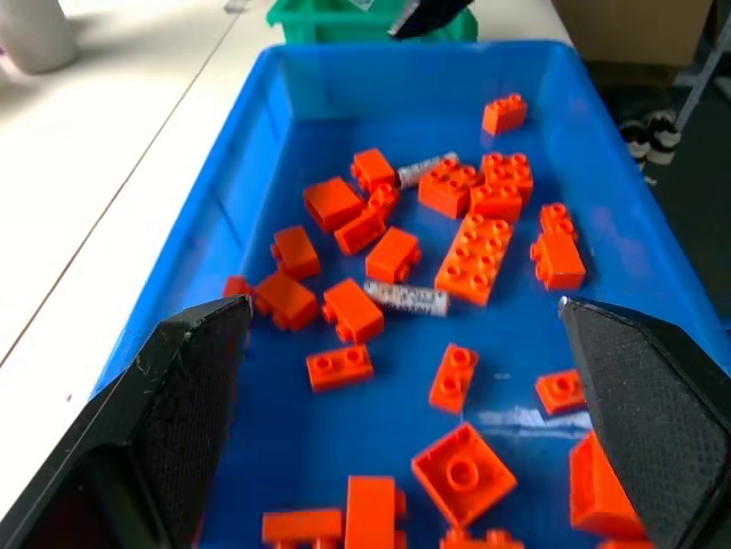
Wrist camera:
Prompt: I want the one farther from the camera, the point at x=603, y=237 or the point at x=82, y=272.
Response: The point at x=82, y=272

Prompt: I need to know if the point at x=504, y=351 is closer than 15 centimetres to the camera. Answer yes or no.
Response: No

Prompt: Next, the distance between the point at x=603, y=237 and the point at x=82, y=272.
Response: 30.7 centimetres

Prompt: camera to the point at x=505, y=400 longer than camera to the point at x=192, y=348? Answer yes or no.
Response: Yes

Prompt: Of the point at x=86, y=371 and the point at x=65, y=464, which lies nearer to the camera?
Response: The point at x=65, y=464

